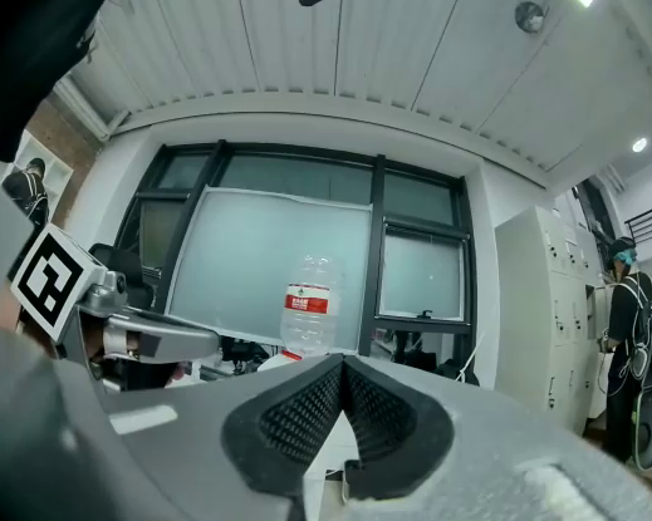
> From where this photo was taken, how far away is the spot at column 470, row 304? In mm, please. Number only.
1264
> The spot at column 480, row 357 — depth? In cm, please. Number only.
98.8
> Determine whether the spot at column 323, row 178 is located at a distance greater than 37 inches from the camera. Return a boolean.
True
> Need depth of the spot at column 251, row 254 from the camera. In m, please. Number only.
1.465
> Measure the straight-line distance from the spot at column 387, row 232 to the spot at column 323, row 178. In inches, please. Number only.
31.3
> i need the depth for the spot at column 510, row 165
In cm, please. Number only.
131.3
